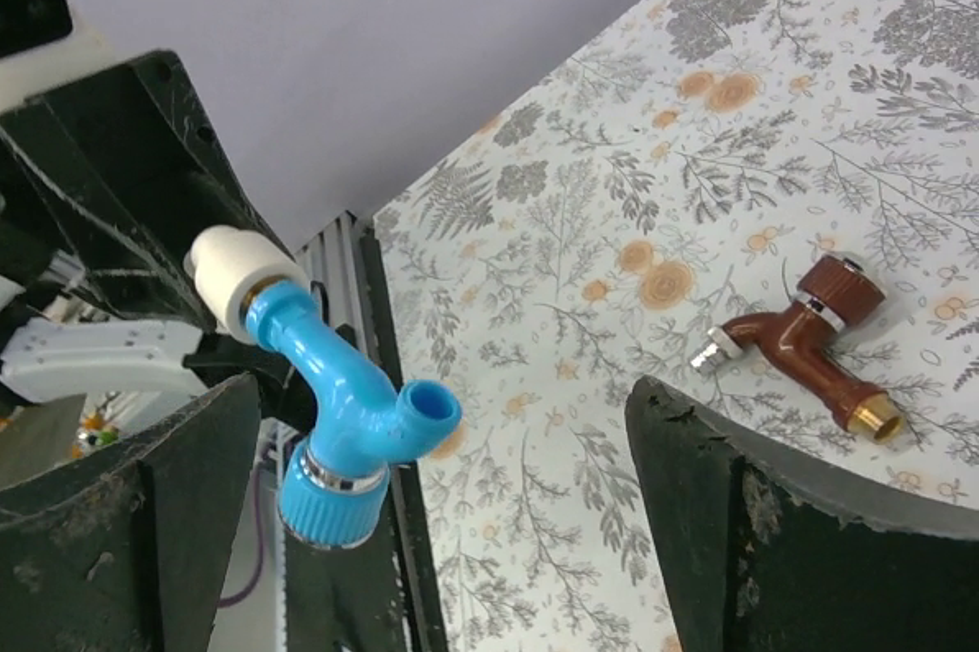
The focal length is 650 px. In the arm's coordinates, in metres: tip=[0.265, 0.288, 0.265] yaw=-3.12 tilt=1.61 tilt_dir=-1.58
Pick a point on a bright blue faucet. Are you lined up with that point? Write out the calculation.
Bright blue faucet: pixel (375, 427)
Spot straight below the gripper: (756, 640)
Error right in the picture ≈ -0.049 m
Error up in the picture ≈ 0.025 m
Picture right, in the arm's axes = (cos(yaw), sin(yaw)) = (cos(-3.12), sin(-3.12)) = (-1.000, -0.022)
Picture up, in the arm's axes = (-sin(yaw), cos(yaw)) = (0.022, -1.000)
Move = error right × picture right + error up × picture up = -0.049 × (-1.000, -0.022) + 0.025 × (0.022, -1.000) = (0.050, -0.024) m
Target = tip + move = (0.265, 0.288) + (0.050, -0.024) = (0.315, 0.264) m
Length of the move = √(0.050² + (-0.024)²) = 0.055 m
Lined up (within 0.02 m)? 0.055 ≥ 0.02, so no
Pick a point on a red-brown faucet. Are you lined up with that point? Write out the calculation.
Red-brown faucet: pixel (835, 301)
Spot straight below the gripper: (756, 640)
Error right in the picture ≈ 0.098 m
Error up in the picture ≈ 0.143 m
Picture right, in the arm's axes = (cos(yaw), sin(yaw)) = (cos(-3.12), sin(-3.12)) = (-1.000, -0.022)
Picture up, in the arm's axes = (-sin(yaw), cos(yaw)) = (0.022, -1.000)
Move = error right × picture right + error up × picture up = 0.098 × (-1.000, -0.022) + 0.143 × (0.022, -1.000) = (-0.095, -0.145) m
Target = tip + move = (0.265, 0.288) + (-0.095, -0.145) = (0.170, 0.143) m
Length of the move = √((-0.095)² + (-0.145)²) = 0.173 m
Lined up (within 0.02 m)? 0.173 ≥ 0.02, so no
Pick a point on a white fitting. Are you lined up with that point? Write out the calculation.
White fitting: pixel (229, 260)
Spot straight below the gripper: (756, 640)
Error right in the picture ≈ -0.096 m
Error up in the picture ≈ 0.099 m
Picture right, in the arm's axes = (cos(yaw), sin(yaw)) = (cos(-3.12), sin(-3.12)) = (-1.000, -0.022)
Picture up, in the arm's axes = (-sin(yaw), cos(yaw)) = (0.022, -1.000)
Move = error right × picture right + error up × picture up = -0.096 × (-1.000, -0.022) + 0.099 × (0.022, -1.000) = (0.098, -0.097) m
Target = tip + move = (0.265, 0.288) + (0.098, -0.097) = (0.363, 0.191) m
Length of the move = √(0.098² + (-0.097)²) = 0.138 m
Lined up (within 0.02 m)? 0.138 ≥ 0.02, so no
